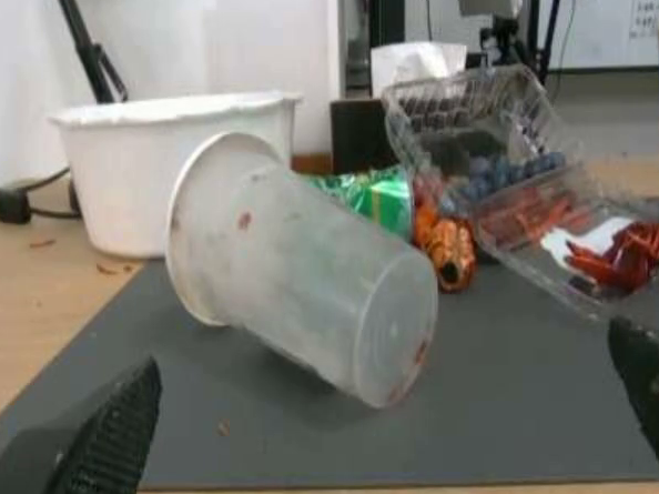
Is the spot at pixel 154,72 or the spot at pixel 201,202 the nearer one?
Should be the spot at pixel 201,202.
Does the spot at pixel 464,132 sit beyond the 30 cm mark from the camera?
yep
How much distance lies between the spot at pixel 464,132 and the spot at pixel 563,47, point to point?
Straight line: 221.4 cm.
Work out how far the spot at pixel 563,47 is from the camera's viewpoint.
It's about 241.1 cm away.
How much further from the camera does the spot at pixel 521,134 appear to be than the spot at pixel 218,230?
The spot at pixel 521,134 is farther by 23.7 cm.
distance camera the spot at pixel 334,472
About 21.3 cm from the camera.
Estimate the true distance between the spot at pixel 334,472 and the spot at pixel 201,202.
I get 13.8 cm.
